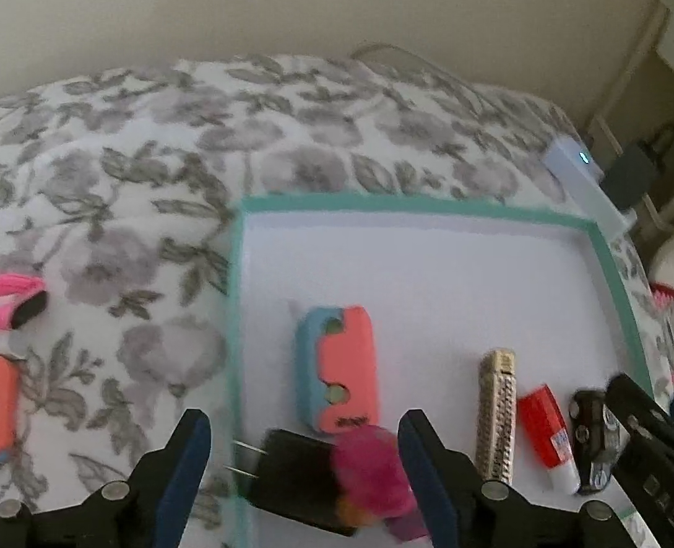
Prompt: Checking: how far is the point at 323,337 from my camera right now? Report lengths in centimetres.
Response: 19.8

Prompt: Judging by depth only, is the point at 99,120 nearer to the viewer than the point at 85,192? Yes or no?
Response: no

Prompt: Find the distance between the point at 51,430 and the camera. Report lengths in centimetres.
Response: 16.7

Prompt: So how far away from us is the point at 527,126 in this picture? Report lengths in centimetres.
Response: 37.7

